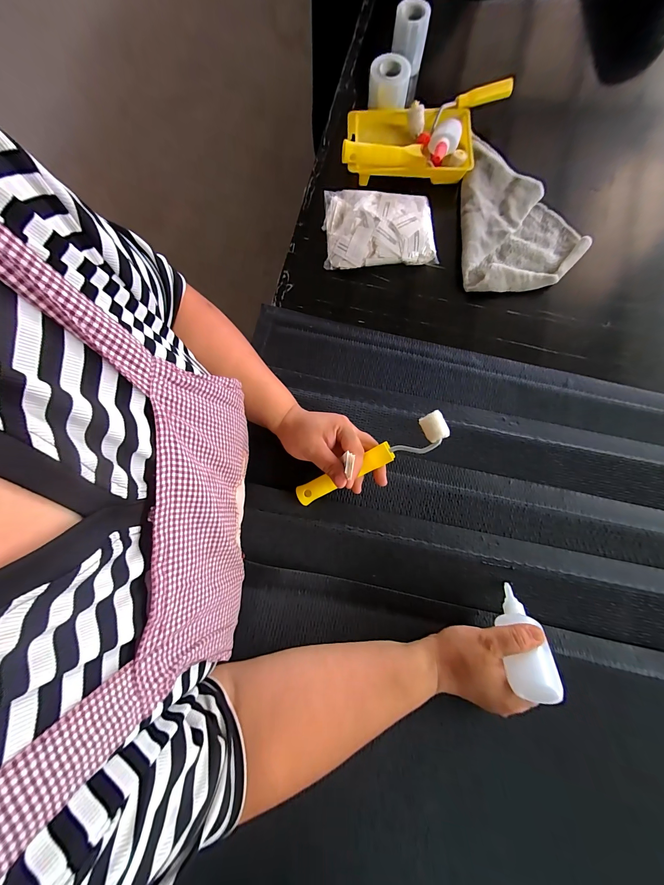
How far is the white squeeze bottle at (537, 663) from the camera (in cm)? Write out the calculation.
Opposite edges: (504, 583), (547, 705)
Physical size ≈ 14.2 cm
Apparent size = √((547 - 504)² + (705 - 583)²) = 129 px
Focal length ≈ 300 px
Distance from the camera = focal length × physical size / apparent size = 300 × 14.2 / 129 = 33.0 cm
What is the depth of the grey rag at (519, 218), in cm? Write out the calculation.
Opposite edges: (478, 137), (478, 293)
Physical size ≈ 25.3 cm
Apparent size = 293 - 137 = 156 px
Distance from the camera = focal length × physical size / apparent size = 300 × 25.3 / 156 = 48.7 cm
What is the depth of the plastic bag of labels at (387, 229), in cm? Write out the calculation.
Opposite edges: (322, 229), (433, 229)
Physical size ≈ 17.8 cm
Apparent size = 433 - 322 = 111 px
Distance from the camera = focal length × physical size / apparent size = 300 × 17.8 / 111 = 48.1 cm
